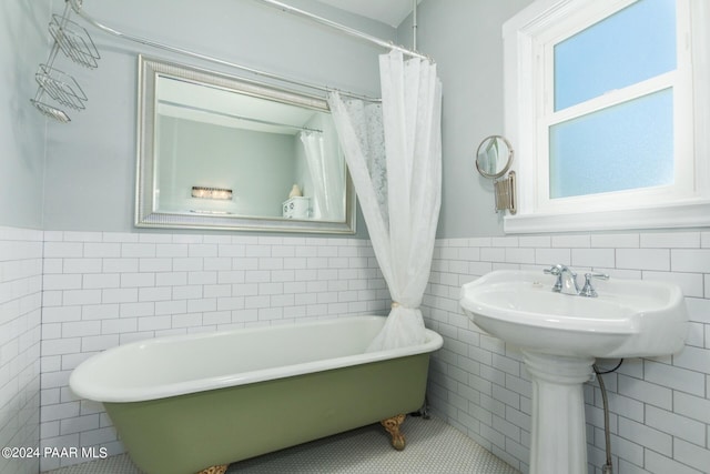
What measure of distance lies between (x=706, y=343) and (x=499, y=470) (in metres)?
1.08

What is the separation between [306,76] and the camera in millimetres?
2273

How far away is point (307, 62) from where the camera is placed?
228cm

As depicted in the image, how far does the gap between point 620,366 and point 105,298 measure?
2.40 metres

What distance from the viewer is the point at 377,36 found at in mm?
2539

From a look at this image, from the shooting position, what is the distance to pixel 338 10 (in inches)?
94.4

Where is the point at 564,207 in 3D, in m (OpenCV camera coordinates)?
(1.00, -0.14, 1.57)

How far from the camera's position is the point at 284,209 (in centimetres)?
221

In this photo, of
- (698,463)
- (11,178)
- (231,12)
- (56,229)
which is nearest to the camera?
(698,463)

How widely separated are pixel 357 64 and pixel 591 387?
240 centimetres

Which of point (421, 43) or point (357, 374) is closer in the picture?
point (357, 374)

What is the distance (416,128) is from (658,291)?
1336mm

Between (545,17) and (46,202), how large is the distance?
2606 mm

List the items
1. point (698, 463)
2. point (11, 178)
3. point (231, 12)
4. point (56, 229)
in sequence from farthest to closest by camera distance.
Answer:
point (231, 12)
point (56, 229)
point (11, 178)
point (698, 463)

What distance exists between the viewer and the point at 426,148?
192cm

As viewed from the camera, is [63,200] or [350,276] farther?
[350,276]

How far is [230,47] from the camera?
2.05 m

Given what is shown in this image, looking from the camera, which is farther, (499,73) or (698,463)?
(499,73)

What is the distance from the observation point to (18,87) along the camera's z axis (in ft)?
4.45

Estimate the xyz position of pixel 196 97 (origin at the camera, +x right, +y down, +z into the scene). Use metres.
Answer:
(-0.95, -0.84, 1.97)

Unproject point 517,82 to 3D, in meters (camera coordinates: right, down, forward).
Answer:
(0.83, -0.79, 1.67)

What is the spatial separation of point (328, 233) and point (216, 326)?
934 mm

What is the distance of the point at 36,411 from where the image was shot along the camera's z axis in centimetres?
156
